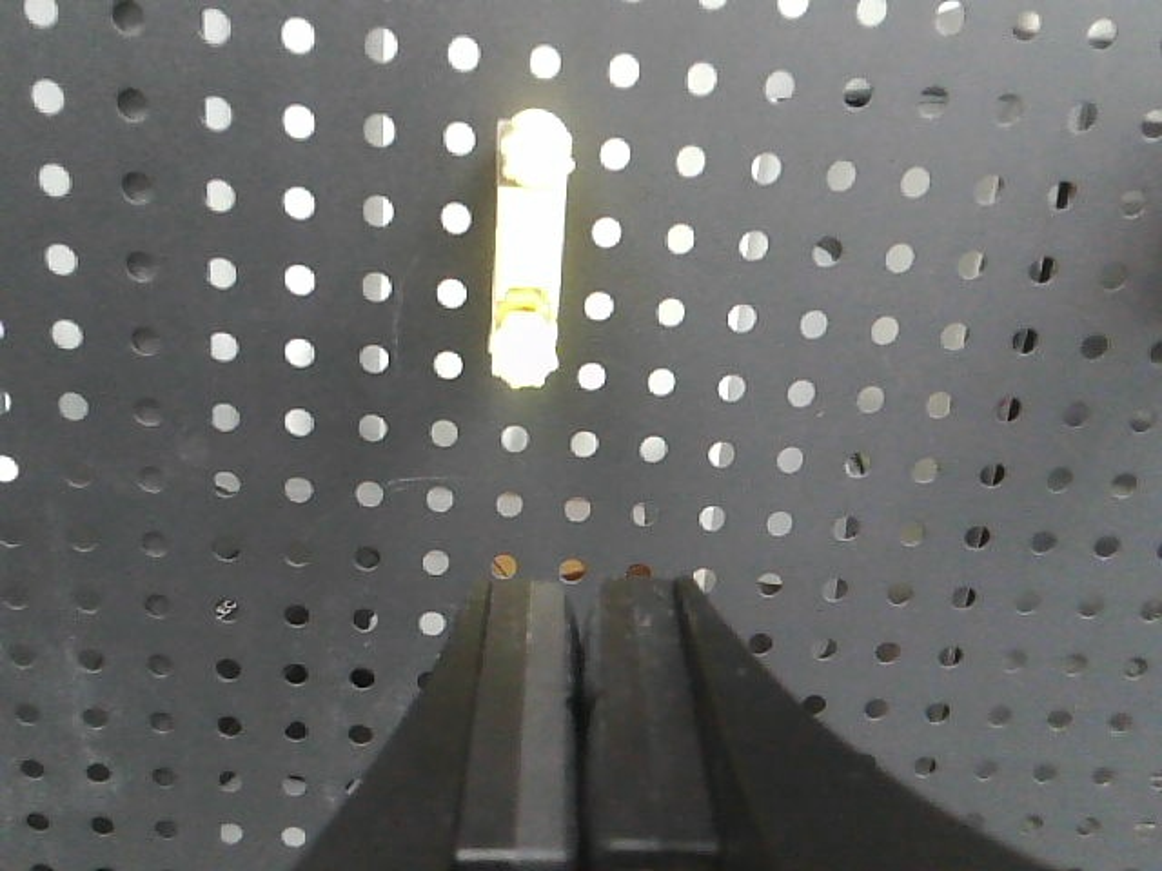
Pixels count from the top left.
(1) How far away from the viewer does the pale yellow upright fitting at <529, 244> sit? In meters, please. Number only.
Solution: 0.178
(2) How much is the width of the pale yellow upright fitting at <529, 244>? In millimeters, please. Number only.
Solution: 14
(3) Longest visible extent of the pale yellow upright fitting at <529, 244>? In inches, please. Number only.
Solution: 2.2
